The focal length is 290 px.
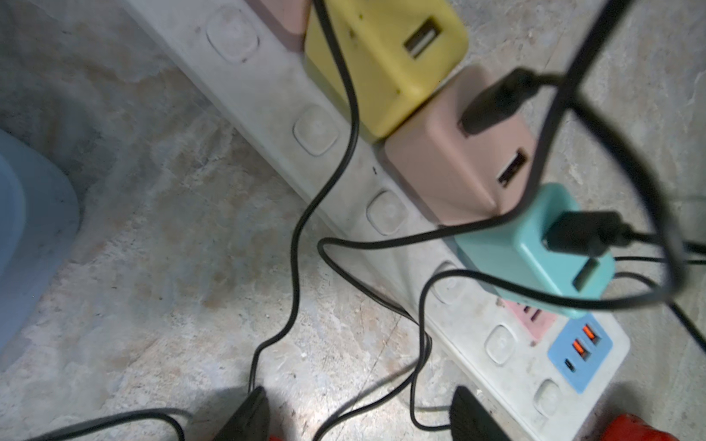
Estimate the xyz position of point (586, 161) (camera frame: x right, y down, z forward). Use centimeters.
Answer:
(15.4, -3.6, 18.8)

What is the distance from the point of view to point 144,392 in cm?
12.8

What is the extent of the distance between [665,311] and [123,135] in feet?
1.148

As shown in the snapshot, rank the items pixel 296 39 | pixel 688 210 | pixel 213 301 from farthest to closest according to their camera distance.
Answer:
1. pixel 688 210
2. pixel 213 301
3. pixel 296 39

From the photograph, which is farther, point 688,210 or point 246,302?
point 688,210

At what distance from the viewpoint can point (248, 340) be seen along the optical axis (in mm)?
138

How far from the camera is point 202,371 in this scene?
13.4 centimetres

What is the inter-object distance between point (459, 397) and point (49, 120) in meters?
0.182

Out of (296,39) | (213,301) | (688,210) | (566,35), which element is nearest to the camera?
(296,39)

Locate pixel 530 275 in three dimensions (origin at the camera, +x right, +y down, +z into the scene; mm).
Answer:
(58, 17, 92)

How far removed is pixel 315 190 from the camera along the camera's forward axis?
11.7cm

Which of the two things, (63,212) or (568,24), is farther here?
(568,24)

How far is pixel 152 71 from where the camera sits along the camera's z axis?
0.130 meters

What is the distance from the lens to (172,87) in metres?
0.131

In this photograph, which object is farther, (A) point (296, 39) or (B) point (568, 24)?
(B) point (568, 24)

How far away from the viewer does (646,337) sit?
0.200m

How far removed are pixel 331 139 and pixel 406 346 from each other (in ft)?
0.361

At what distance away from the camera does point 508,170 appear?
0.281ft

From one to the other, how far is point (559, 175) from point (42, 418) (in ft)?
0.946

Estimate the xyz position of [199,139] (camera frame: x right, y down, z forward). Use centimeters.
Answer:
(-6.9, -3.4, 13.4)

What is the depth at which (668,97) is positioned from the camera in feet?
0.670

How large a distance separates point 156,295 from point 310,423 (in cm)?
9.4

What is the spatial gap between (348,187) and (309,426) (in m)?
0.115
